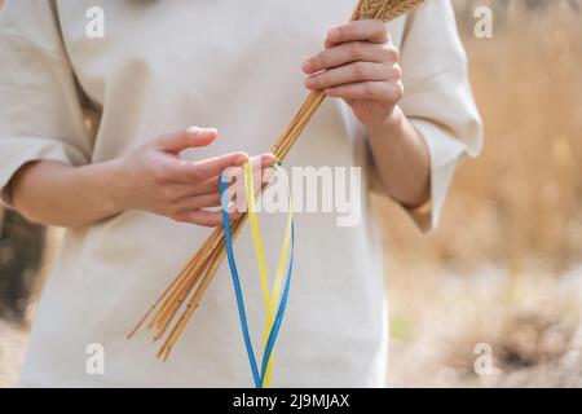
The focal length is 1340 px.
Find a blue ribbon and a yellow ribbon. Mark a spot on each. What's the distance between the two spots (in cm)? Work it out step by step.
Blue ribbon: pixel (241, 295), depth ~ 149.6 cm
Yellow ribbon: pixel (263, 271), depth ~ 151.6 cm
Difference across the image ~ 3.6 cm
Depth difference = 151.6 - 149.6 = 2.0 cm
Total distance = sqrt(difference across the image**2 + depth difference**2) = sqrt(3.6**2 + 2.0**2) = 4.1 cm
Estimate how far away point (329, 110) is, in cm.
167.8
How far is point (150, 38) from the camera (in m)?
1.66
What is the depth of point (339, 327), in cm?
166.4
